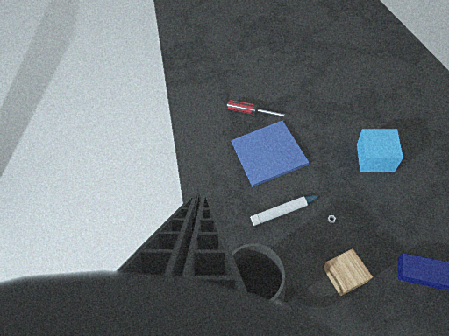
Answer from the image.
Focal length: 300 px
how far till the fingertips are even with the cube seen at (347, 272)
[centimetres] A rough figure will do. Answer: roughly 16cm
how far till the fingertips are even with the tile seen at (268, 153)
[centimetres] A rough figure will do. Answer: roughly 34cm
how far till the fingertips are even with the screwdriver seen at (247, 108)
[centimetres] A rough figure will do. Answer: roughly 41cm
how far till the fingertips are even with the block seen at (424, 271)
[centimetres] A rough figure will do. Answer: roughly 16cm
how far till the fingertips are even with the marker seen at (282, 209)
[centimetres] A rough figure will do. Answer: roughly 26cm
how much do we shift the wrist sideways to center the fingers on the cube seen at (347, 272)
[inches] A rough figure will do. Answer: 7in right
